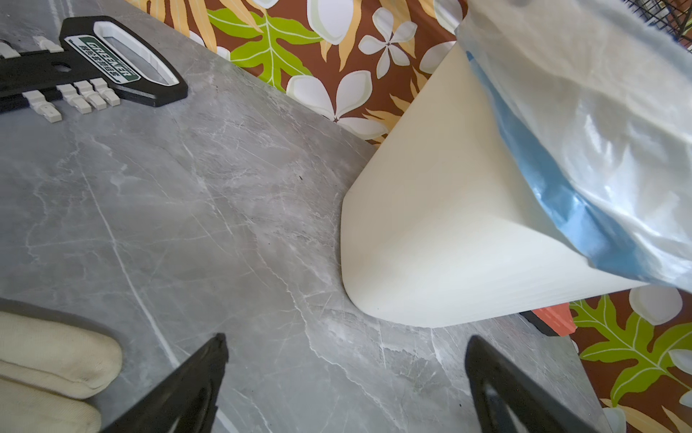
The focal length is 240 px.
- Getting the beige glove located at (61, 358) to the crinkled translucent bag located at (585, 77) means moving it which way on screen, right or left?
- Right.
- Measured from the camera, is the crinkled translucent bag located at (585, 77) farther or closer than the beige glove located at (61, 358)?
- Closer.
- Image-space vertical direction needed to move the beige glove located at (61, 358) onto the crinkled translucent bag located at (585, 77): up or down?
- Up.
